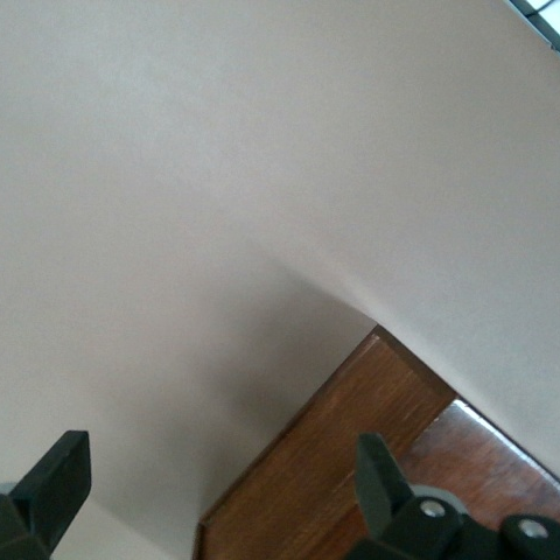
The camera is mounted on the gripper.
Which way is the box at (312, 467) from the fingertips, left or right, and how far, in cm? 7.0 to the right
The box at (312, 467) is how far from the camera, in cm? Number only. 44.6
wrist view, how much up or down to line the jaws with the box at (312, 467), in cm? 14.2 down
